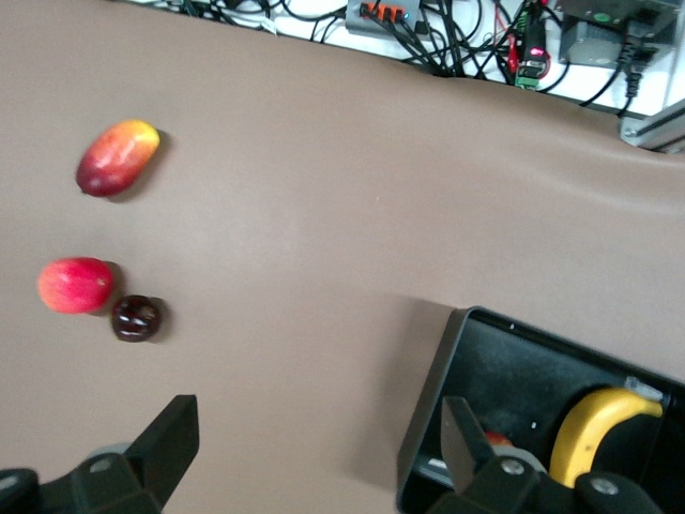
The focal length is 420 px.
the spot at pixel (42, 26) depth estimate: 57.6 cm
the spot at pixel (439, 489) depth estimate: 53.4 cm
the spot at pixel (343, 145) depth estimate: 55.6 cm
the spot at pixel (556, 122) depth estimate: 54.5 cm
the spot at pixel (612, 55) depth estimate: 53.0 cm
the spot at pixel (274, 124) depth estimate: 56.0 cm
